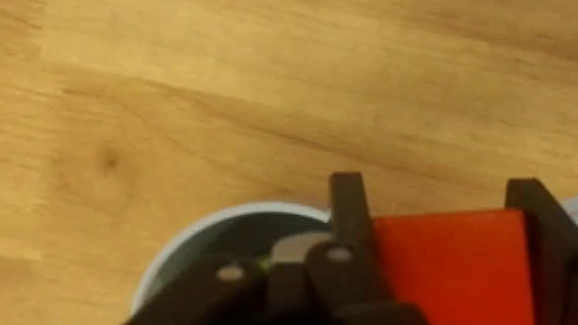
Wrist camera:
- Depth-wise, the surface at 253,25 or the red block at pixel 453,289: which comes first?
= red block at pixel 453,289
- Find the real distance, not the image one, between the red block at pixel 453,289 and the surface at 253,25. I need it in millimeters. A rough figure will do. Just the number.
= 140
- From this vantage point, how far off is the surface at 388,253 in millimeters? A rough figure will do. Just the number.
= 146
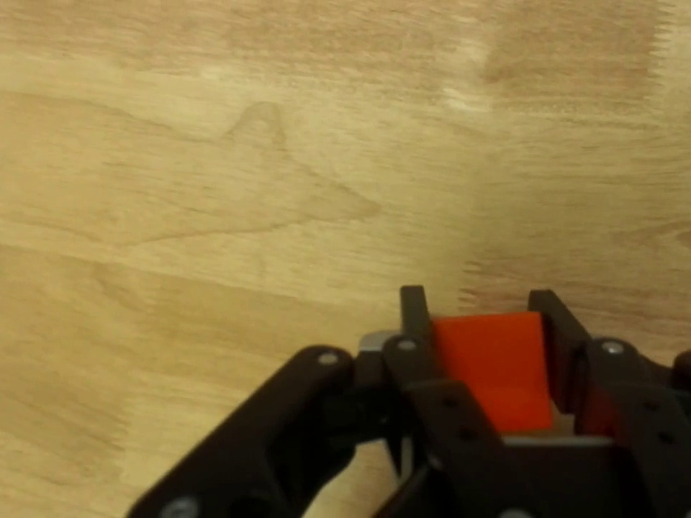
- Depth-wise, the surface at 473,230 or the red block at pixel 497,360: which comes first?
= red block at pixel 497,360
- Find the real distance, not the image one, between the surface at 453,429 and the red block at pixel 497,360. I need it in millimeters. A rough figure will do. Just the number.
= 60
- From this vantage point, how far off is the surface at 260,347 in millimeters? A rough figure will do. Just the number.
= 192
